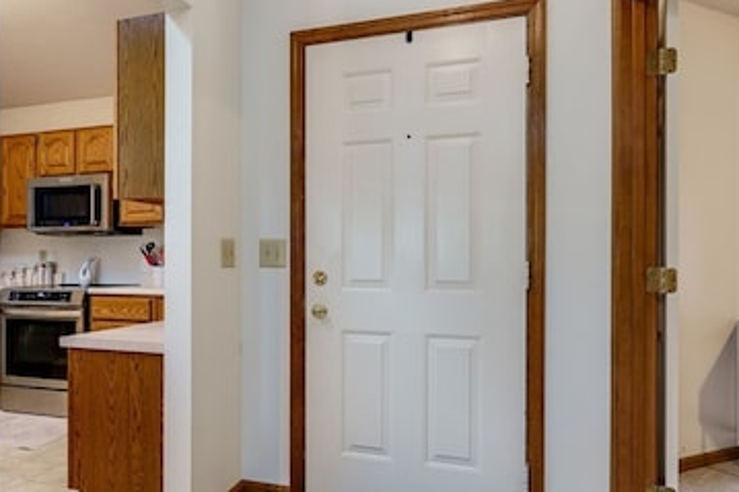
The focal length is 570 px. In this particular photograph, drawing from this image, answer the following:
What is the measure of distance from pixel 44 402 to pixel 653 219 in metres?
3.94

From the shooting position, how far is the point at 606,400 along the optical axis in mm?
2176

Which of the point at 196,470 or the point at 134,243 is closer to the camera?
the point at 196,470

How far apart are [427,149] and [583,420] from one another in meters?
1.17

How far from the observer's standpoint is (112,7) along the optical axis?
11.7 feet

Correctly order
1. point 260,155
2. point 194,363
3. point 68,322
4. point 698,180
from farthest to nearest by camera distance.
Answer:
point 68,322, point 698,180, point 260,155, point 194,363

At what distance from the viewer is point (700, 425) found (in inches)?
128

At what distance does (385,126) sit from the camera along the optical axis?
7.81 feet

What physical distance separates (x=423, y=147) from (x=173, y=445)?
4.98ft

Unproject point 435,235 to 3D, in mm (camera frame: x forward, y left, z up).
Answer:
(2340, -245, 39)

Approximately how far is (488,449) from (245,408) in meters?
1.03

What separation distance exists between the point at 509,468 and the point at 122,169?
200 centimetres

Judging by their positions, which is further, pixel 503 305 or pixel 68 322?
pixel 68 322

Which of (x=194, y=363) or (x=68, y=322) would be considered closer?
(x=194, y=363)

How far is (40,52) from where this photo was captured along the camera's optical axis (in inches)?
155

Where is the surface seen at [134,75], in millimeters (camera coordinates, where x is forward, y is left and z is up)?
(2372, 1027, 741)

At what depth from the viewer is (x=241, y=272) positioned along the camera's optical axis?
249 cm

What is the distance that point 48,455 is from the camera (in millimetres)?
2961

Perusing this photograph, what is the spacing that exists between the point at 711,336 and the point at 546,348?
156cm

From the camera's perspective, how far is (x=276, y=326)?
246 cm

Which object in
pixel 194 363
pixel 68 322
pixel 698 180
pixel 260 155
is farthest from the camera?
pixel 68 322

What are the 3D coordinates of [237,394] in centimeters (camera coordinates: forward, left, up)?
(246, 59, -66)

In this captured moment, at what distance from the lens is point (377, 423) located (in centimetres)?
238
